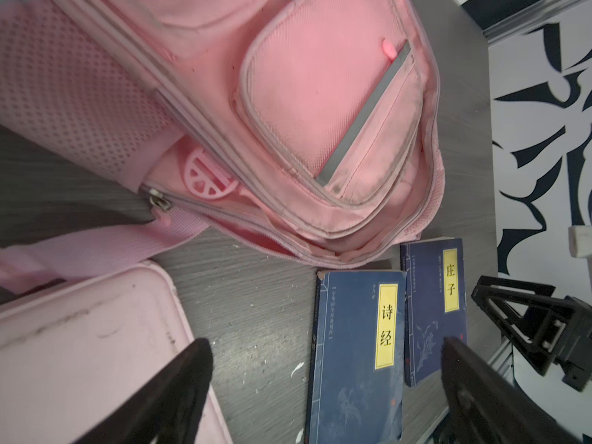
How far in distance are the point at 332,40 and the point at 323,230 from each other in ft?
0.485

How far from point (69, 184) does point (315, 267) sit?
19.2cm

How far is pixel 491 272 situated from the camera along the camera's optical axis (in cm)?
53.8

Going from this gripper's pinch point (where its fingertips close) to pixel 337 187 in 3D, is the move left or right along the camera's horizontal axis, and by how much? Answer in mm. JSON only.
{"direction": "right", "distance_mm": 24}

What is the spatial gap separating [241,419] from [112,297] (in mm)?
142

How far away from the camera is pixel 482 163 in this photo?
52.8 cm

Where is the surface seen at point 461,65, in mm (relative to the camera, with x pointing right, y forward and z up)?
(347, 473, 305)

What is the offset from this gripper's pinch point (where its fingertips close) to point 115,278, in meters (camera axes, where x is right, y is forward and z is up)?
(-0.105, 0.050, 0.020)

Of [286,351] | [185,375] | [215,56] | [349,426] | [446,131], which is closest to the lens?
[185,375]

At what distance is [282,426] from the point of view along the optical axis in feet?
0.770

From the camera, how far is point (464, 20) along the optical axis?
494 millimetres

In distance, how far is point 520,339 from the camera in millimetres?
220

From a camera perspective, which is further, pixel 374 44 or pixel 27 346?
pixel 374 44

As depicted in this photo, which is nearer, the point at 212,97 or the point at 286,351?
the point at 212,97

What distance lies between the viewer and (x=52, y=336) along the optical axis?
0.435 feet

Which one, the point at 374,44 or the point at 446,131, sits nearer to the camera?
the point at 374,44

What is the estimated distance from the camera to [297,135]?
0.592 feet

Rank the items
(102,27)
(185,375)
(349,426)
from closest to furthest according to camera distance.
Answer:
(185,375) → (102,27) → (349,426)

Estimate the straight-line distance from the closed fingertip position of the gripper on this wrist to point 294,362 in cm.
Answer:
16.6

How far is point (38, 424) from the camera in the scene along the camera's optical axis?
0.429 ft

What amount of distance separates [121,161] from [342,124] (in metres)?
0.154

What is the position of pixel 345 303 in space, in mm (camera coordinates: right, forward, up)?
(54, 265, -82)

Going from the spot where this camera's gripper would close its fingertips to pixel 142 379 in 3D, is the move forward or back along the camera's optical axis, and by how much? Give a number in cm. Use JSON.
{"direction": "forward", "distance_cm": 5.6}

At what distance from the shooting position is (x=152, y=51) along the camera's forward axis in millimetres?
134

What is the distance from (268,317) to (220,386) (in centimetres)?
5.8

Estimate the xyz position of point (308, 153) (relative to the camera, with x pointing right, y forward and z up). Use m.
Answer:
(0.011, 0.185, 0.048)

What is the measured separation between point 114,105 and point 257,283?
14.8 cm
